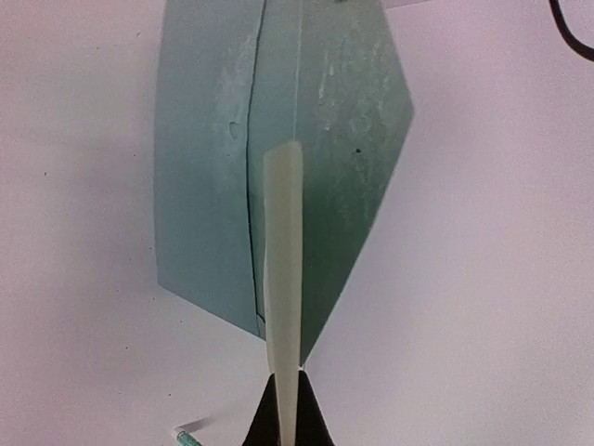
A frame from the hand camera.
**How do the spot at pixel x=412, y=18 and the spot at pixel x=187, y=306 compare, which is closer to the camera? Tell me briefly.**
It's the spot at pixel x=187, y=306.

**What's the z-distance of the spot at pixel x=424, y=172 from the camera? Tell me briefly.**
Somewhere near 53.3 cm.

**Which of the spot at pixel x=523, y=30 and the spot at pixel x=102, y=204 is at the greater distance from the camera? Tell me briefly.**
The spot at pixel x=523, y=30 is more distant.

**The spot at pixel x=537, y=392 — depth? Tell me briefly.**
Looks like 36.7 cm.

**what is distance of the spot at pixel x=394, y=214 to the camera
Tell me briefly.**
Estimated at 56.3 cm.

